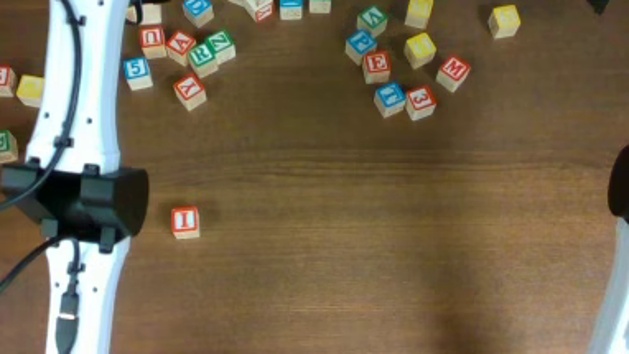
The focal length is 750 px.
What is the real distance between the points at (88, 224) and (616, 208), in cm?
45.7
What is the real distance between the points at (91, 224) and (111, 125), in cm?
10.1
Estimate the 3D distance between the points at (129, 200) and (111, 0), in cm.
16.6
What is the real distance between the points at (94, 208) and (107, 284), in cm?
10.4
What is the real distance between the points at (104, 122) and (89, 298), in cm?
16.8
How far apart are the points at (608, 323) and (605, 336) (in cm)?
1.2
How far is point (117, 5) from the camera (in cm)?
59.9
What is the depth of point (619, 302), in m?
0.65
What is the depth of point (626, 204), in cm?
62.3
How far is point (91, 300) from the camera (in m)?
0.66
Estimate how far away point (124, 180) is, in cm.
61.1
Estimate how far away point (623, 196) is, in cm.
63.4
